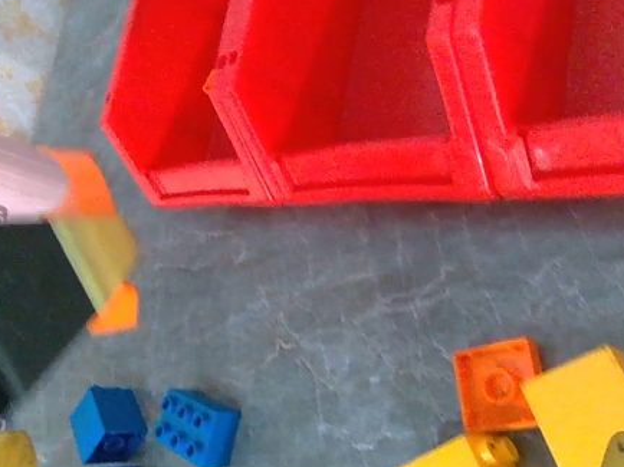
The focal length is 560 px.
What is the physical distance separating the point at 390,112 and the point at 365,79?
0.03 meters

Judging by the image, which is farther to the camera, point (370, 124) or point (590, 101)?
point (370, 124)

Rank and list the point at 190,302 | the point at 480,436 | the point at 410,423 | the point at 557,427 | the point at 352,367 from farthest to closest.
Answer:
the point at 190,302 > the point at 352,367 > the point at 410,423 > the point at 480,436 > the point at 557,427

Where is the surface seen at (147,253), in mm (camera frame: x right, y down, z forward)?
(-124, 15, 423)

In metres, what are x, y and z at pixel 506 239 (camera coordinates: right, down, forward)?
(0.083, 0.003, 0.238)

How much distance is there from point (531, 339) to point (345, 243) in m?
0.11

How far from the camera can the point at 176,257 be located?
0.40 m

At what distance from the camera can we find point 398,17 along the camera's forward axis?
30.9cm

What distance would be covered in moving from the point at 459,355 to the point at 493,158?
80 mm

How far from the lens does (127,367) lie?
1.324 ft

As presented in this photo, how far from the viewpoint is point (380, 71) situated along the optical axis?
0.31 m

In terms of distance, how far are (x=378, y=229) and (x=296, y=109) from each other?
0.07 meters

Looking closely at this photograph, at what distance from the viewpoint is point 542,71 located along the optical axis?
216 millimetres

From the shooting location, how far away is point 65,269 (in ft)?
0.59

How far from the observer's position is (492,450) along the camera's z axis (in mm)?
195

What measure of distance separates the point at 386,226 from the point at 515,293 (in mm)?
76

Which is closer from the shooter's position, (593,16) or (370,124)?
(593,16)

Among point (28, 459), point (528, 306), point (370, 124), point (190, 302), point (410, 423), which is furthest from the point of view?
point (190, 302)

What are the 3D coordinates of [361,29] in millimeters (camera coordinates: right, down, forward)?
(28, -117, 324)

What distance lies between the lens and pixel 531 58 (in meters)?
0.21

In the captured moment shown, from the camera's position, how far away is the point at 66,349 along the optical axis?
17.7cm

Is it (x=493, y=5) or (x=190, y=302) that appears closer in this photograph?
(x=493, y=5)

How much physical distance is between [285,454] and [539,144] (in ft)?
0.65
